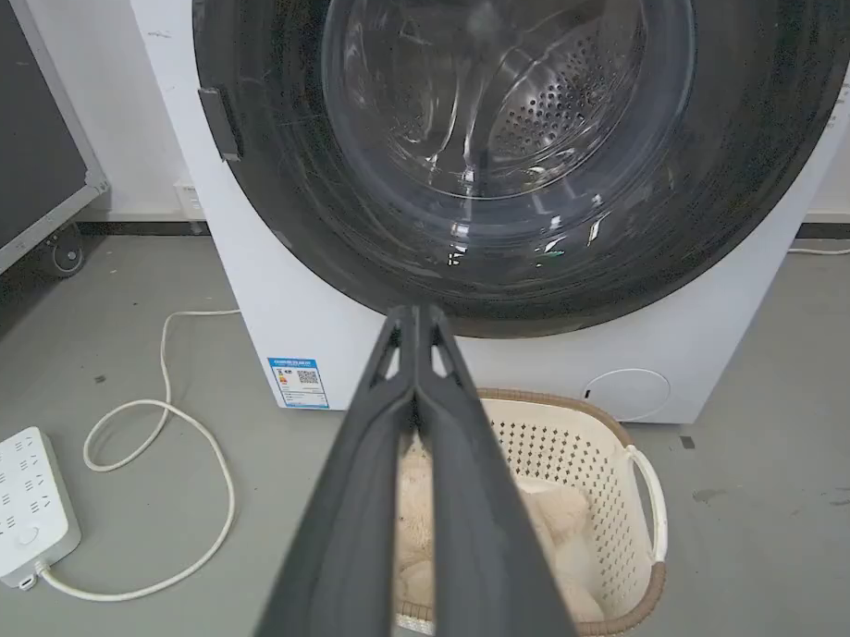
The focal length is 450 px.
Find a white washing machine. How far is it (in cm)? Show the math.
Location: (528, 145)
Endpoints: (200, 196), (811, 196)
Size in the image = 811 - 200 = 611 px
Physical size ≈ 59.3 cm
Distance from the camera = focal length * physical size / size in the image = 450 * 59.3 / 611 = 43.7 cm
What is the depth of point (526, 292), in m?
0.453
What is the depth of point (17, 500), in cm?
59.1
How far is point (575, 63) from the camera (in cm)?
39.5
